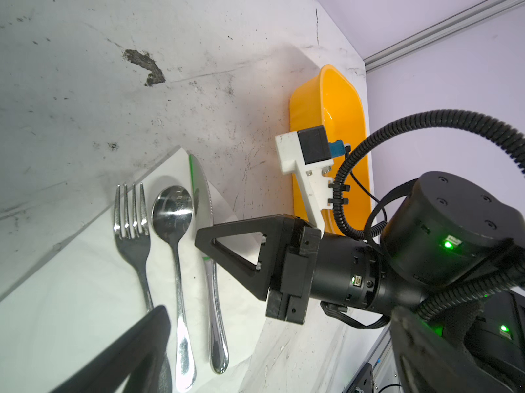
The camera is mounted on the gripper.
Need to align with the yellow tub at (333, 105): what's my horizontal and vertical correction?
1) right by 101 millimetres / down by 39 millimetres 2) left by 101 millimetres / up by 39 millimetres 3) right by 101 millimetres / up by 39 millimetres 4) left by 101 millimetres / down by 39 millimetres
3
Is the target, the spoon, left or right of where the fingers are?
1) right 2) left
2
How much further along its pointing direction must the tool tip go to reach the level of the silver fork?
1) 77 millimetres 2) 38 millimetres
1
Please report the distance between the fingertips and the knife.
1) 71 millimetres 2) 324 millimetres 3) 691 millimetres 4) 152 millimetres
4
Teleop check — nudging the hand 600 millimetres forward, would it still be short of the yellow tub?
1) Yes 2) No
2
